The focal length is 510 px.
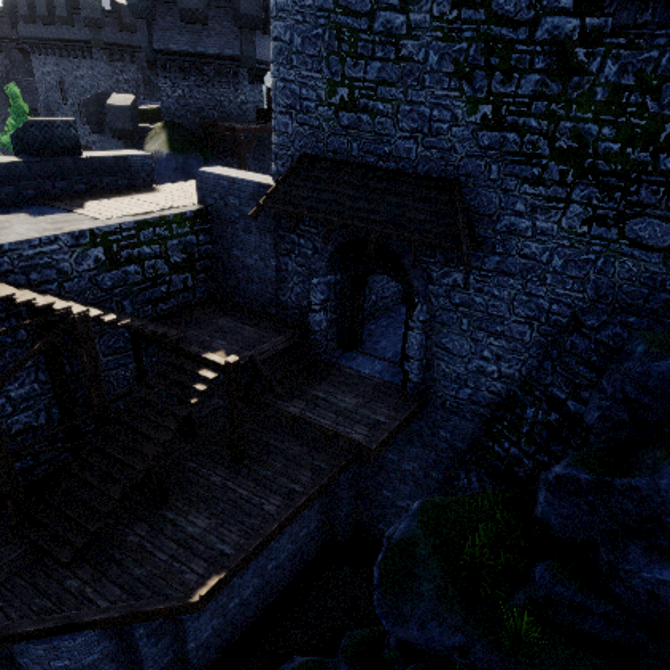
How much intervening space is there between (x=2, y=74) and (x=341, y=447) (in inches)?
2423

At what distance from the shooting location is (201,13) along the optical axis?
28.8 m

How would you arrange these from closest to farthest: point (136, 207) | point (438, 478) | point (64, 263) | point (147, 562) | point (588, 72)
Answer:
point (588, 72)
point (147, 562)
point (64, 263)
point (438, 478)
point (136, 207)

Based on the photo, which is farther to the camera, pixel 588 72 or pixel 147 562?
pixel 147 562

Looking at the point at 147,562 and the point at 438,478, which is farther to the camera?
the point at 438,478

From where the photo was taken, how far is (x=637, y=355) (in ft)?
28.3

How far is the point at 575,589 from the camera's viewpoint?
845 cm

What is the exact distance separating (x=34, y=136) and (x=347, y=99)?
904cm

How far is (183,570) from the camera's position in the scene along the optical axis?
11.0 meters

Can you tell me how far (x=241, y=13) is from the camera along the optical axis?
28608 millimetres

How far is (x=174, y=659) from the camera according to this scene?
11.8 metres

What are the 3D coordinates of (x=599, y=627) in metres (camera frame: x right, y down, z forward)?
(4.68, 5.19, 8.19)

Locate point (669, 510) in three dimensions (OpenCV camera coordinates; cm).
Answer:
(524, 275, 738)

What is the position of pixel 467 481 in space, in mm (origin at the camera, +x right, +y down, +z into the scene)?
(3529, 3925, 12914)

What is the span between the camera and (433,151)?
38.6ft

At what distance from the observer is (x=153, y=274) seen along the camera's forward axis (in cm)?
1505

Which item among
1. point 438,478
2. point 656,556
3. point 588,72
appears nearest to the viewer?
point 656,556

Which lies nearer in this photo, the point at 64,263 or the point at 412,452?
the point at 64,263

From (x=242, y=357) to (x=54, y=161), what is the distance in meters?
8.09

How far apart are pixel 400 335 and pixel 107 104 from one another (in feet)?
78.8

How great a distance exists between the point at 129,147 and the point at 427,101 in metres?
25.9

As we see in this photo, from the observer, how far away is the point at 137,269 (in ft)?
47.8

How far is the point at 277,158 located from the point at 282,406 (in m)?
6.65
